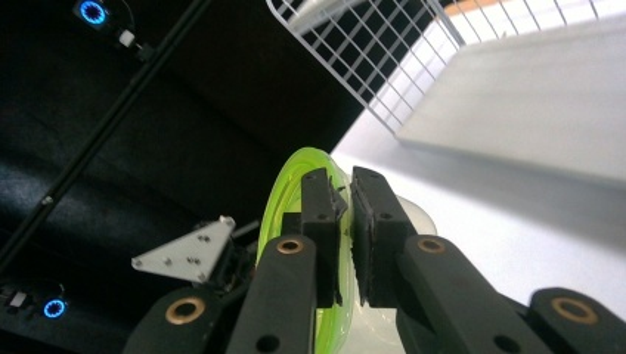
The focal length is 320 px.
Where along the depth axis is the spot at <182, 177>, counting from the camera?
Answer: about 116.2 cm
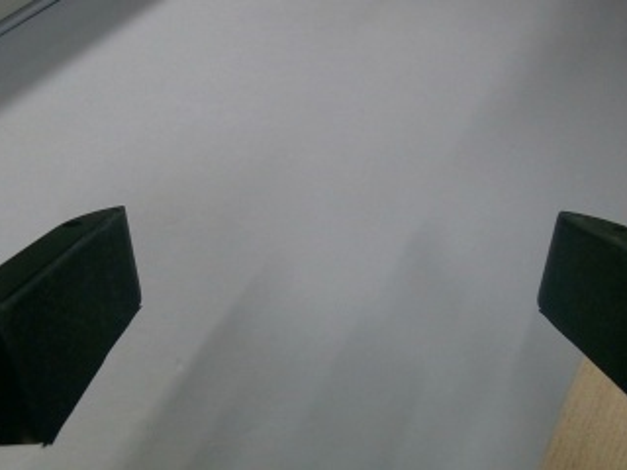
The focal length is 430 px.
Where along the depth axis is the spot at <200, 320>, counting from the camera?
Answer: about 13.1 cm
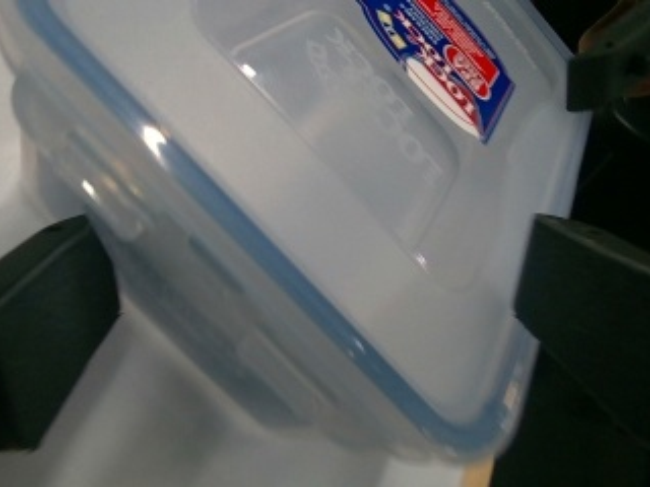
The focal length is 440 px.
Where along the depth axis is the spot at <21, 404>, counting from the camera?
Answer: about 6.0 cm
